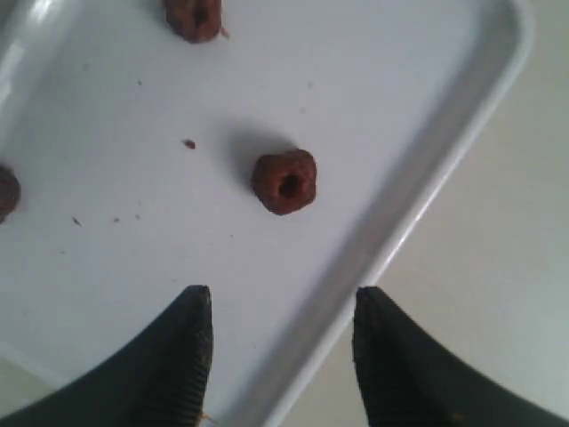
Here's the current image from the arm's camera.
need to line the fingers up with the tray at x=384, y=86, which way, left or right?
right
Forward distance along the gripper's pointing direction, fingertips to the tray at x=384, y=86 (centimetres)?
10.2 centimetres
